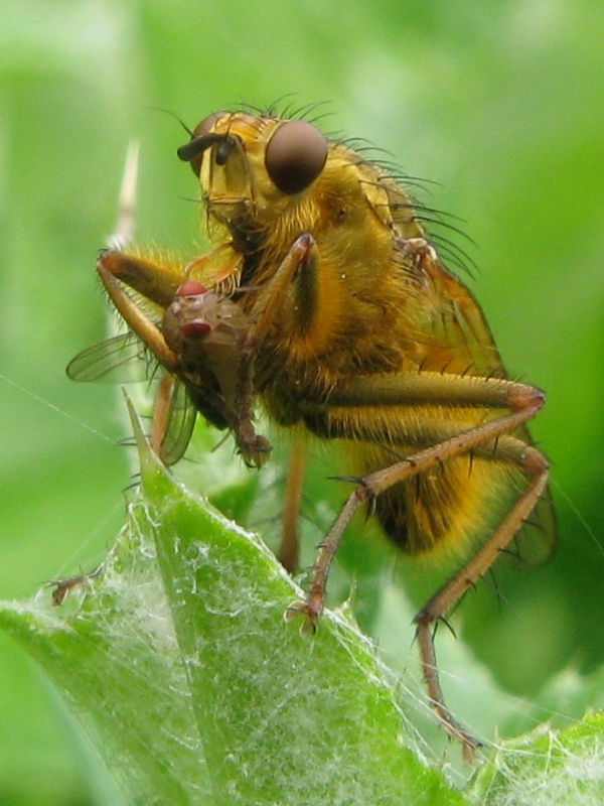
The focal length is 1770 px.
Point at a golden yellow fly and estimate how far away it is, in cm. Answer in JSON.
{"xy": [335, 354], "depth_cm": 3.4}
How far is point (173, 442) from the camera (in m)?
0.03
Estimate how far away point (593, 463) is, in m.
0.04
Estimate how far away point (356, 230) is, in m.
0.03
